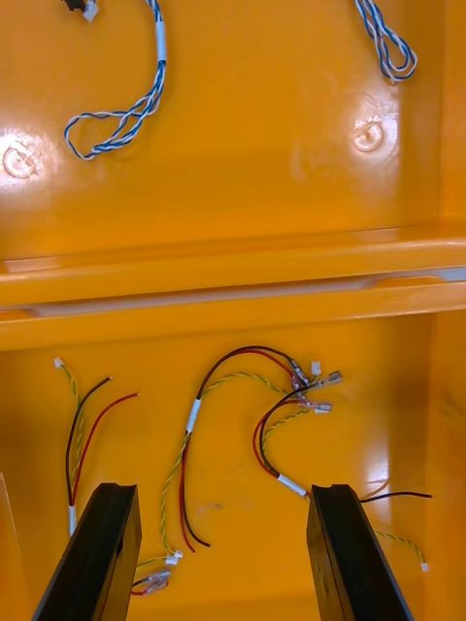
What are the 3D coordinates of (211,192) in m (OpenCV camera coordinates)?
(-0.008, -0.071, 0.231)

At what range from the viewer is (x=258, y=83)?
0.219m

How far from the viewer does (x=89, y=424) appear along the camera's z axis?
0.840 feet

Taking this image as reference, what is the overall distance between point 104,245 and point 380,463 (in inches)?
9.49

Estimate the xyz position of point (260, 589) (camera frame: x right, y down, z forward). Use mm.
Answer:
(27, 214, 289)

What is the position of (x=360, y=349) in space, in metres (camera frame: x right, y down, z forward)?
(0.090, 0.026, 0.255)

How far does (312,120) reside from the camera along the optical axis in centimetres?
22.4

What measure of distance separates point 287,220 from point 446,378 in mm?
147

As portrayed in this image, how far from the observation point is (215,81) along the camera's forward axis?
21.8 centimetres

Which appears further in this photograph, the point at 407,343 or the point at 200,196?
the point at 407,343

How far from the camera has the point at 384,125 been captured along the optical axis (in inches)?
8.92

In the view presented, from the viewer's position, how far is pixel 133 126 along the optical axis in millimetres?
215

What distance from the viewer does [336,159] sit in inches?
9.04

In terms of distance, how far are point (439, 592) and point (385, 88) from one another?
350mm

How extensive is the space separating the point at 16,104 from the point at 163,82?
0.085 m

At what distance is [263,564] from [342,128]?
0.307 meters

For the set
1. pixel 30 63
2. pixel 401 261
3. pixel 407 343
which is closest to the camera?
pixel 401 261

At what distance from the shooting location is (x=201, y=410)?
0.257m

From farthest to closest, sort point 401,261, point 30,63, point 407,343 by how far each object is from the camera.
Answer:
point 407,343, point 30,63, point 401,261

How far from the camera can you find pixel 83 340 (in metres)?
0.181

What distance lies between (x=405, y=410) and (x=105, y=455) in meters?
0.210

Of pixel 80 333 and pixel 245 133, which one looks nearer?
pixel 80 333

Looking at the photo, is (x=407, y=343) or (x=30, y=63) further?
(x=407, y=343)
